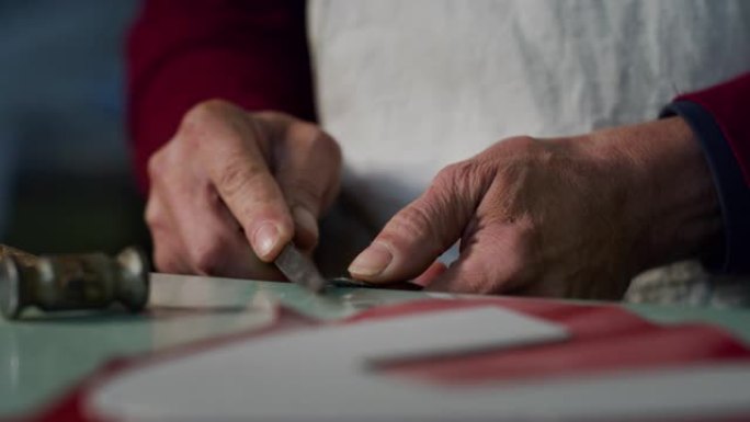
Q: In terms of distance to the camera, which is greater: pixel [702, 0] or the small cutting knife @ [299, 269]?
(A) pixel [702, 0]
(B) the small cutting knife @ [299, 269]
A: A
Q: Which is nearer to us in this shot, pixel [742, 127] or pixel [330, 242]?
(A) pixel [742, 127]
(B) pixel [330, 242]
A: A
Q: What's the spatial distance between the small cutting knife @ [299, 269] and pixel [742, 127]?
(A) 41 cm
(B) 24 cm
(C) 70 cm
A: B
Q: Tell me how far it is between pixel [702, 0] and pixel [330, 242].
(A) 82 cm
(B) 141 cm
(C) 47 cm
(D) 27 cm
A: D
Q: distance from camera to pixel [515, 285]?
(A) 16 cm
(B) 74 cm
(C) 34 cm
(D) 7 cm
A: B
